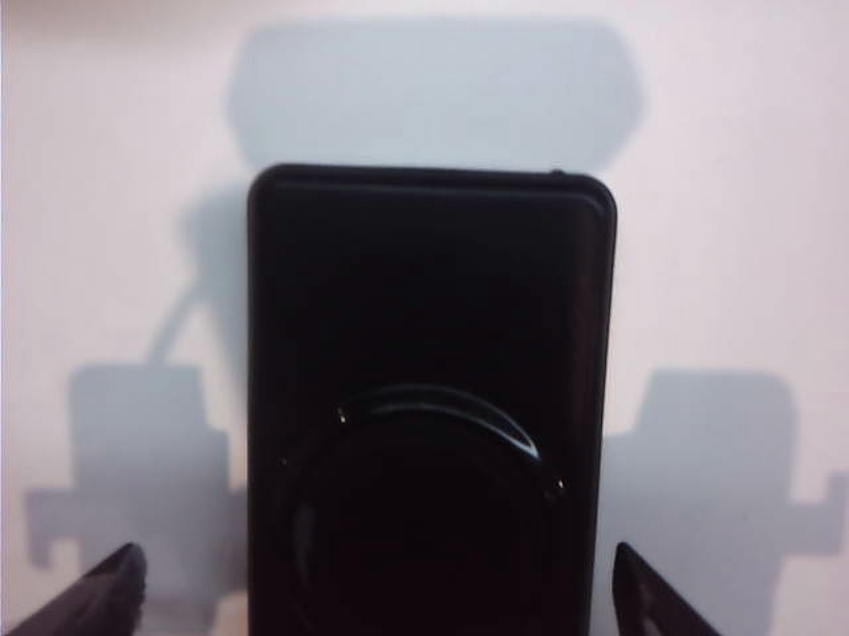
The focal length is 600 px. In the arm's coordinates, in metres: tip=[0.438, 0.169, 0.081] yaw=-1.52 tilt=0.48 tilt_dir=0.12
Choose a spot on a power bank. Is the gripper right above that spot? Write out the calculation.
Power bank: at (433, 396)
Going straight down, the gripper lands at: (391, 499)
Offset right in the image: about 0.008 m
Offset up in the image: about 0.020 m
Image right, in the arm's axes = (cos(yaw), sin(yaw)) = (cos(-1.52), sin(-1.52)) = (0.051, -0.999)
Image up, in the arm's axes = (-sin(yaw), cos(yaw)) = (0.999, 0.051)
Move = offset right * image right + offset up * image up = 0.008 * (0.051, -0.999) + 0.020 * (0.999, 0.051) = (0.020, -0.007) m
New position = tip + move = (0.438, 0.169) + (0.020, -0.007) = (0.458, 0.162) m
Distance to move = sqrt(0.020^2 + (-0.007)^2) = 0.021 m
Lined up (within 0.02 m)? 0.021 >= 0.02, so no
